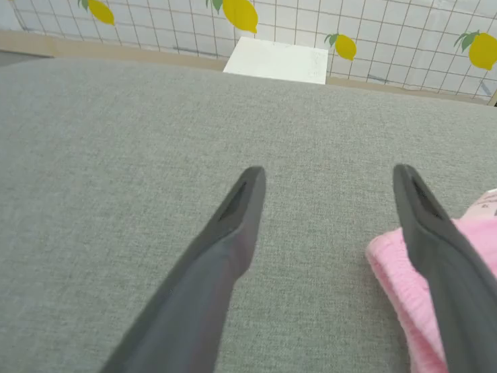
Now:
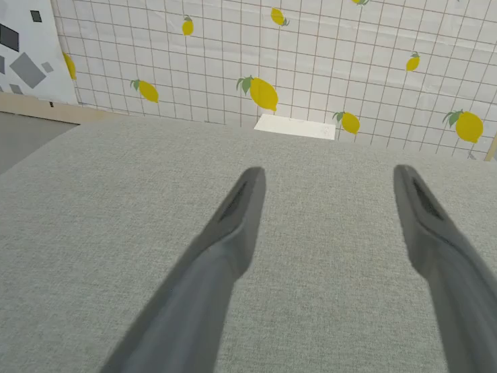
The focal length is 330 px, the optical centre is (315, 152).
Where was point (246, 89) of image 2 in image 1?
[218, 6]
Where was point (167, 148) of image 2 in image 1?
[88, 112]
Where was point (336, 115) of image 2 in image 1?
[329, 38]
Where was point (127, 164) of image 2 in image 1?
[28, 142]
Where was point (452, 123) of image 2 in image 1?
[465, 47]
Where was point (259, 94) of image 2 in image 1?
[235, 12]
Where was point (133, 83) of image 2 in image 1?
[81, 1]
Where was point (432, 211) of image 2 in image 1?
on the gripper
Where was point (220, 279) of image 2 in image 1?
on the gripper
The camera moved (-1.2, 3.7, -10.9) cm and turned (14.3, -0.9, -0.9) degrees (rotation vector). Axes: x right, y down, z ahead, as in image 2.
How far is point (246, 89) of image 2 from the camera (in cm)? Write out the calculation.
Same point in image 1: (218, 6)
Lens distortion: small
Without the rotation = (218, 6) rotated by (-14.3, 0.9, 0.9) degrees = (232, 95)
Shift in x = 232 - 246 = -14 px
Pixels from centre = 232 - 315 = -83 px
Depth = (focal length * move right - pixels from centre * move ahead) / shift = (330 * (-1.2) - (-83) * (-10.9)) / (-14) = (-396 - 904.7) / (-14) = -1300.7 / (-14) = 92.9 cm
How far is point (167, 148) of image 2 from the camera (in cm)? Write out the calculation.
Same point in image 1: (88, 112)
Lens distortion: small
Without the rotation = (88, 112) rotated by (-14.3, 0.9, 0.9) degrees = (96, 191)
Shift in x = 96 - 167 = -71 px
Pixels from centre = 96 - 315 = -219 px
Depth = (focal length * move right - pixels from centre * move ahead) / shift = (330 * (-1.2) - (-219) * (-10.9)) / (-71) = (-396 - 2387.1) / (-71) = -2783.1 / (-71) = 39.2 cm
